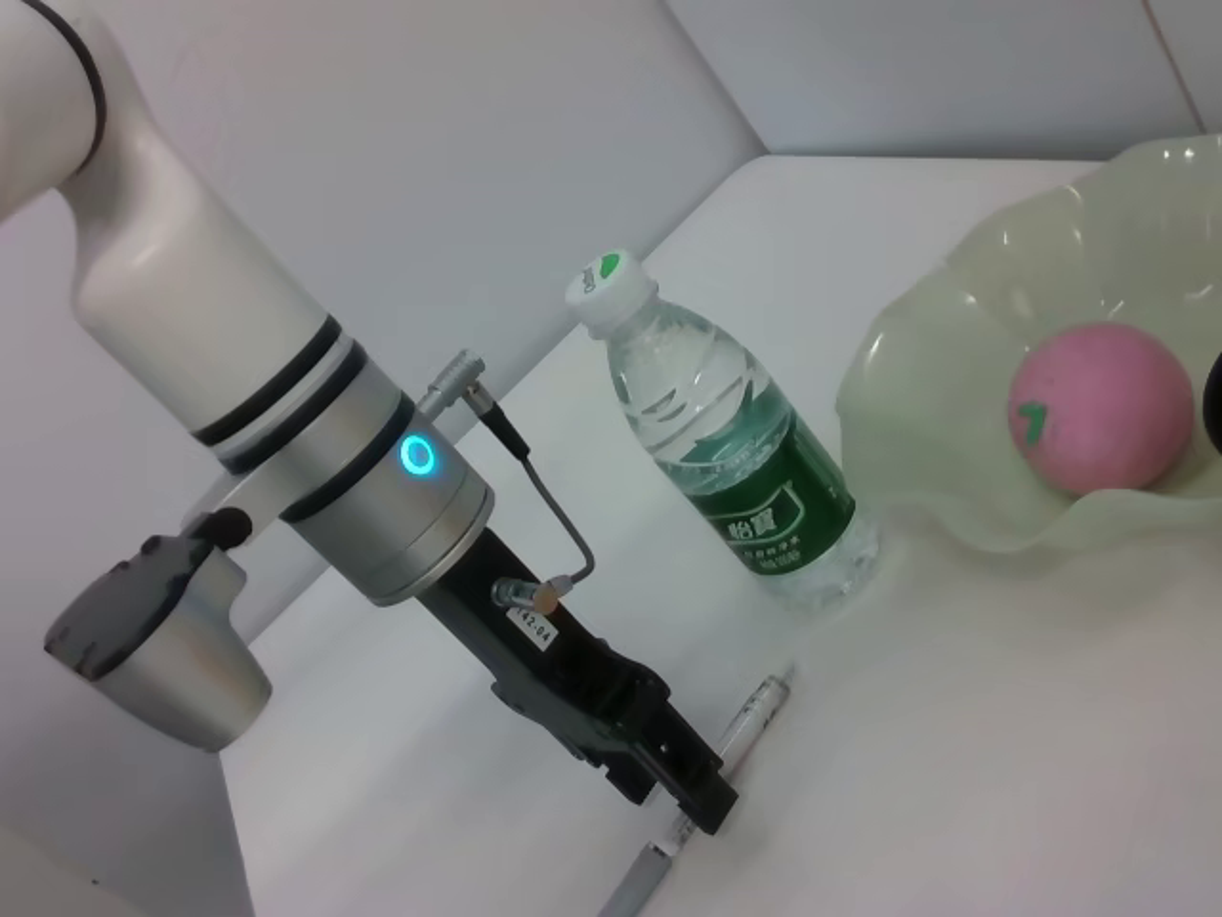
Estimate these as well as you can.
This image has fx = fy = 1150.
### Can I get the width of the bottle at (x=737, y=469)? I need it in inches.
2.3 inches.

### Before I go further, how long is the bottle at (x=737, y=469)? I need it in inches.
7.1 inches.

### At what distance from the camera does the pen at (x=749, y=721) appear? I need it in inches.
18.5 inches.

